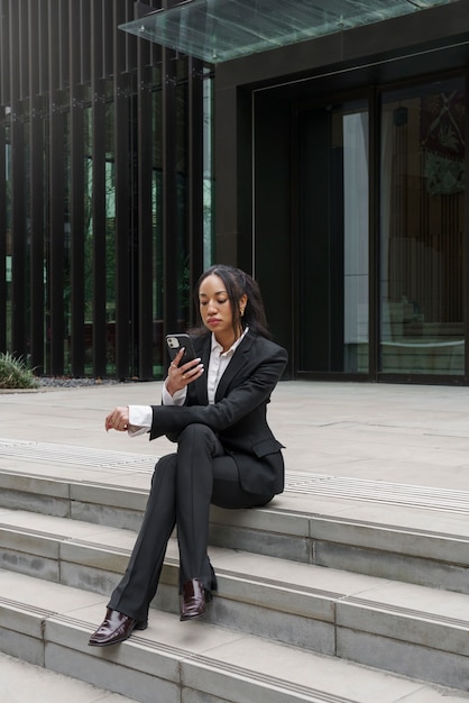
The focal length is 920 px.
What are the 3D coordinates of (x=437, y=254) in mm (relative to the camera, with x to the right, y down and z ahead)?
(2804, -1344, 12766)

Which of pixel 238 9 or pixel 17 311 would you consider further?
pixel 17 311

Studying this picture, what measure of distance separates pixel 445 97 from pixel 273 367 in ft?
30.1

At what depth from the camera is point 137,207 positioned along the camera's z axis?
15.7m

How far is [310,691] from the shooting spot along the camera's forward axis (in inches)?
135

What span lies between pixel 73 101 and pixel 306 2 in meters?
6.40

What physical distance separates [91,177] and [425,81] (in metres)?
6.52

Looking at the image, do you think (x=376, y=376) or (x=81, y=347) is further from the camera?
(x=81, y=347)

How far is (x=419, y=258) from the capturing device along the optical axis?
510 inches

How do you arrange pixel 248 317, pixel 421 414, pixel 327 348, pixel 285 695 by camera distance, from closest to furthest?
pixel 285 695, pixel 248 317, pixel 421 414, pixel 327 348

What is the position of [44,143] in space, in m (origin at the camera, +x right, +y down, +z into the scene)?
(-3.61, -3.95, 17.48)

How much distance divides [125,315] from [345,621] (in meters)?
12.3

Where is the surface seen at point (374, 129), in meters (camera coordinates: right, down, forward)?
(2.01, -3.20, 13.30)

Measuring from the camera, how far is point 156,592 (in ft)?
14.2

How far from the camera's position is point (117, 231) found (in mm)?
15688

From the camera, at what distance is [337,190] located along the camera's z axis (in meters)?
13.9

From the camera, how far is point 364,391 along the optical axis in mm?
12125

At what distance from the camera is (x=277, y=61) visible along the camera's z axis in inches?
514

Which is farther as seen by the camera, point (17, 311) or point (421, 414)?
point (17, 311)

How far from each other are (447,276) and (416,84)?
2701mm

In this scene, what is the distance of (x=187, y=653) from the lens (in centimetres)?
387

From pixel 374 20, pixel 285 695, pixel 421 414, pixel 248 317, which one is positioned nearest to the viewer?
pixel 285 695

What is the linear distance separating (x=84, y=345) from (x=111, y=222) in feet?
7.42
